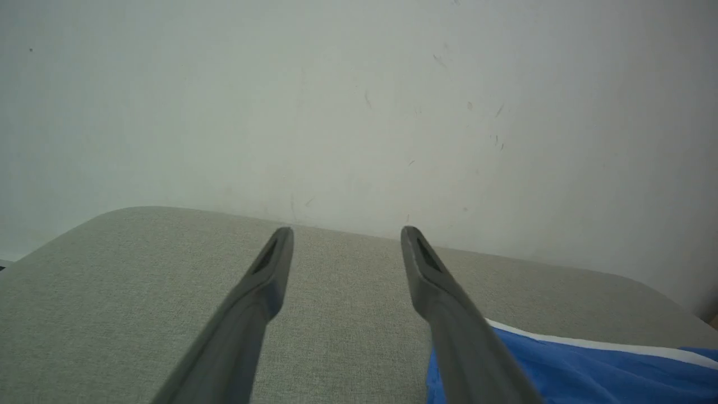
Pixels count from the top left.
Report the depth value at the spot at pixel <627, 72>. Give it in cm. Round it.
52 centimetres

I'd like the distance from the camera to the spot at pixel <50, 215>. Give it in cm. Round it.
61 centimetres

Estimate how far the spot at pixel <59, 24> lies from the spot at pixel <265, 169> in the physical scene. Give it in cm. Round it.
45 centimetres

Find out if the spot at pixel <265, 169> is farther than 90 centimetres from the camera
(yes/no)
no

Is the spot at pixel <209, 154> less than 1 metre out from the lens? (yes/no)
yes

